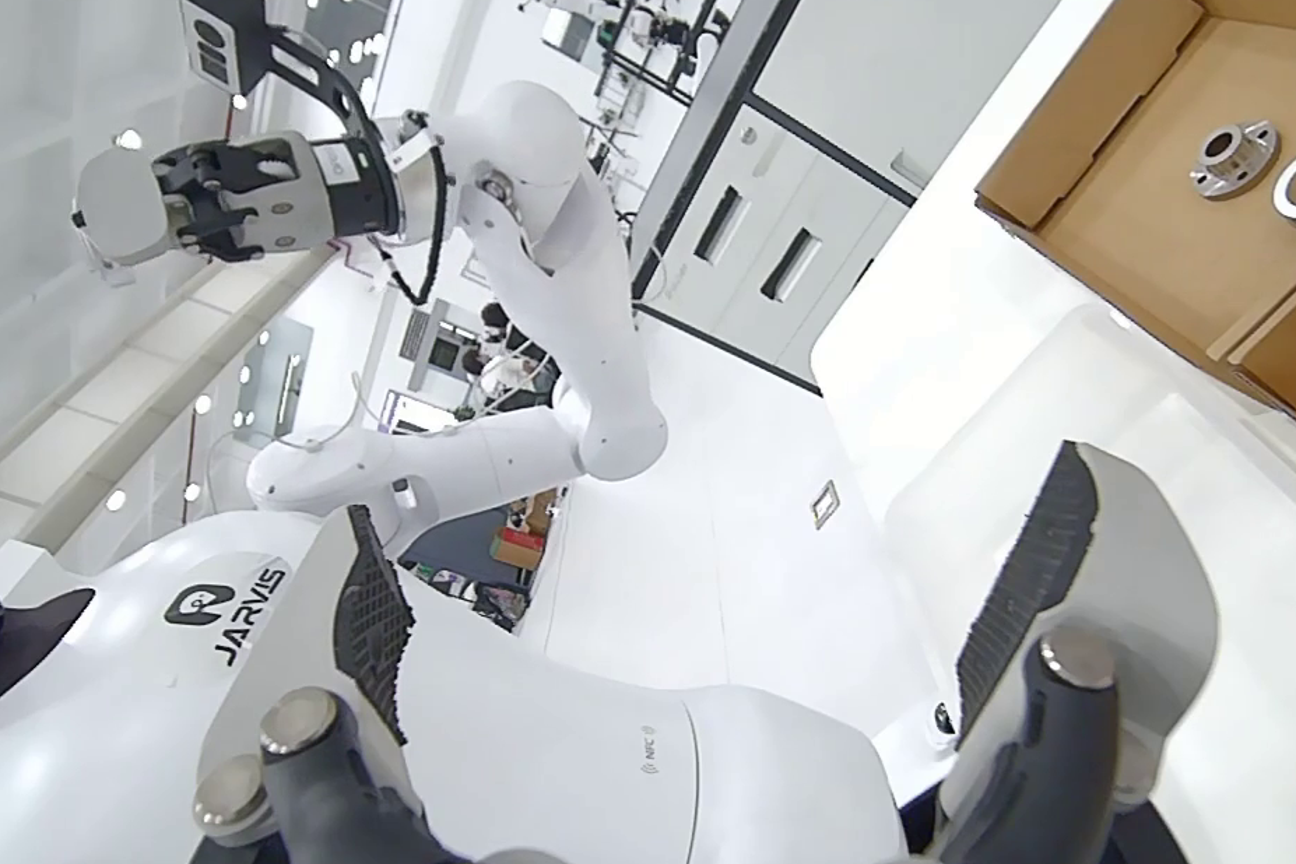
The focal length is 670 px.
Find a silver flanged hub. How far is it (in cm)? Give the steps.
Position in the image: (1239, 153)
Edges: (1199, 192), (1269, 122)
Apparent size = sqrt((1269 - 1199)**2 + (192 - 122)**2) = 99 px
Actual size ~ 6.0 cm
Distance = focal length * actual size / apparent size = 670 * 6.0 / 99 = 40.6 cm
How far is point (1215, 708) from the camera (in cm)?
33.4
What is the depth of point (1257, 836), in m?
0.30
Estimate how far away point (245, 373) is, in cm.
589.1
